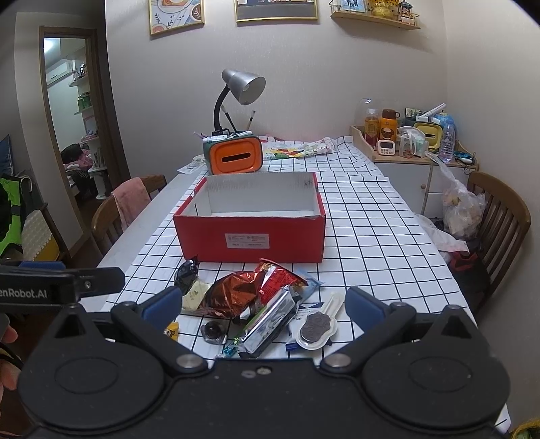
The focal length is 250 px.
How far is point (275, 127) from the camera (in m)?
1.193
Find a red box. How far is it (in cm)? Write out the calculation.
Pixel: (276, 223)
Opposite edges: (173, 217), (325, 217)
Span in the image = 325 − 173 = 152 px
Physical span ≈ 27.8 cm
Depth = focal length × physical span ÷ span in the image = 250 × 27.8 ÷ 152 = 45.7 cm
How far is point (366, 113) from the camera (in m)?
0.967
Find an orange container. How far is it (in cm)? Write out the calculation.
Pixel: (235, 156)
Opposite edges: (208, 158), (262, 153)
Span in the image = √((262 − 208)² + (158 − 153)²) = 54 px
Physical span ≈ 18.9 cm
Depth = focal length × physical span ÷ span in the image = 250 × 18.9 ÷ 54 = 87.5 cm
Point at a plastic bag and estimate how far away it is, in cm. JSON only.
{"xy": [462, 206], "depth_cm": 81.0}
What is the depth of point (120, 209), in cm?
83.7
